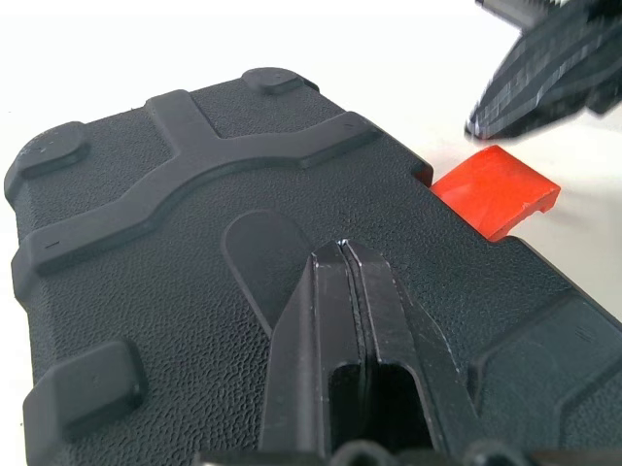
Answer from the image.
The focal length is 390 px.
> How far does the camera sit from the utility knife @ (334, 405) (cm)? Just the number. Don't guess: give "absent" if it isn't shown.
absent
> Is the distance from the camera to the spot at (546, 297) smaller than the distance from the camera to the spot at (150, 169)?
Yes.
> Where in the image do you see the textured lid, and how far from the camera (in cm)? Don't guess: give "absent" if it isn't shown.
(195, 195), 11.4 centimeters
